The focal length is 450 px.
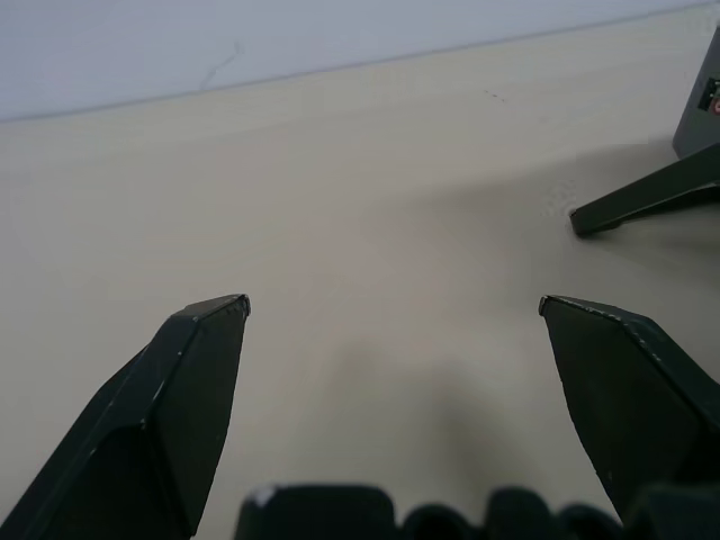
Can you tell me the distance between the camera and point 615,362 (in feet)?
0.24

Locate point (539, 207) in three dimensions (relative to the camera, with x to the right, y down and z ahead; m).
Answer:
(0.088, -0.033, 0.216)

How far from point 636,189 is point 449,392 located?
10.8 centimetres

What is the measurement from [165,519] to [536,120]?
0.30 metres

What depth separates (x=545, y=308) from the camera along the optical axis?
10.4 cm

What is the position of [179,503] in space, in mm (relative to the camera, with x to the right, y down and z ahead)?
(-27, 34, 65)

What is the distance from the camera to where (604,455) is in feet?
0.25

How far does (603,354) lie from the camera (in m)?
0.08

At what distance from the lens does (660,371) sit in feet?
0.21

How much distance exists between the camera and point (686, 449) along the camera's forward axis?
0.199 ft

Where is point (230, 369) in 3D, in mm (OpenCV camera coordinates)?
(-26, 19, 86)

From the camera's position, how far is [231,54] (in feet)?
1.30

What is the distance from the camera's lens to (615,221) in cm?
17.6

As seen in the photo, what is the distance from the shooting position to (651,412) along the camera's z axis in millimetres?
66

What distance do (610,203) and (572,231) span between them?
1.15 inches

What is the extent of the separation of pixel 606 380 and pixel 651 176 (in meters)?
0.12
